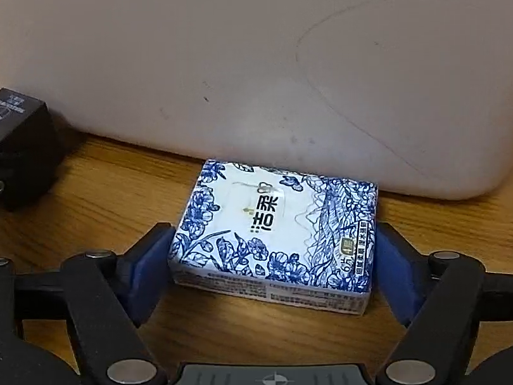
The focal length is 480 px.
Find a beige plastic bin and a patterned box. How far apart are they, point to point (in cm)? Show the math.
Beige plastic bin: at (328, 4), depth ≈ 12.6 cm
Patterned box: at (261, 233), depth ≈ 13.2 cm
Offset across the image ≈ 6.6 cm
Depth offset = 13.2 - 12.6 = 0.6 cm
Straight-line distance = √(offset across the image² + depth offset²) = √(6.6² + 0.6²) = 6.6 cm
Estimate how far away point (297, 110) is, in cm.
15.6
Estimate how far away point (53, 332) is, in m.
0.13
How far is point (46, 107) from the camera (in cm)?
19.8
